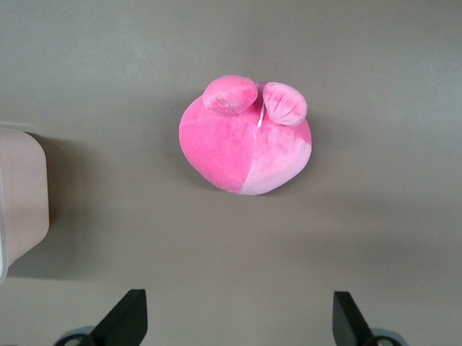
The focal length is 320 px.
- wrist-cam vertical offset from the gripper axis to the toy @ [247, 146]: up 8 cm
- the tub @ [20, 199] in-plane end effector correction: left 32 cm, then up 1 cm
